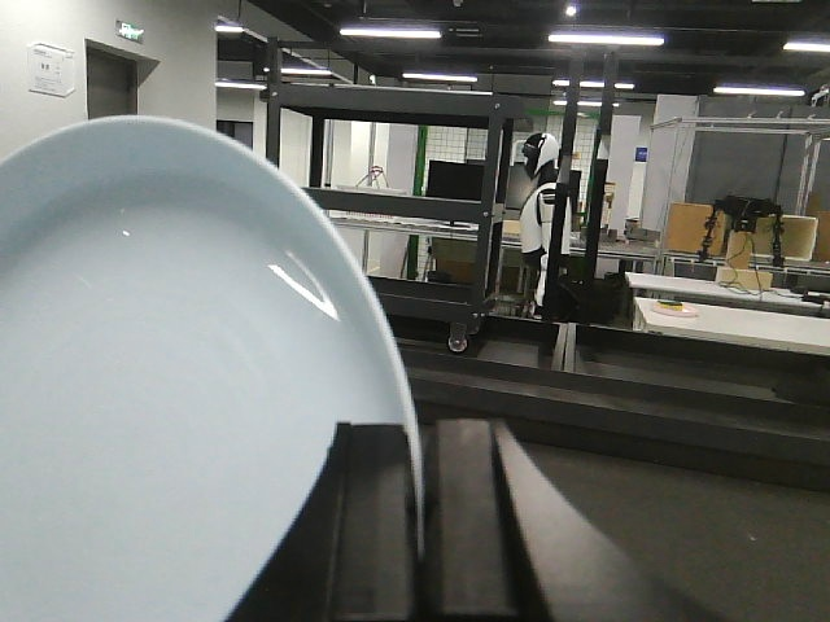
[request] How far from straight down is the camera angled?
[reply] 80 deg
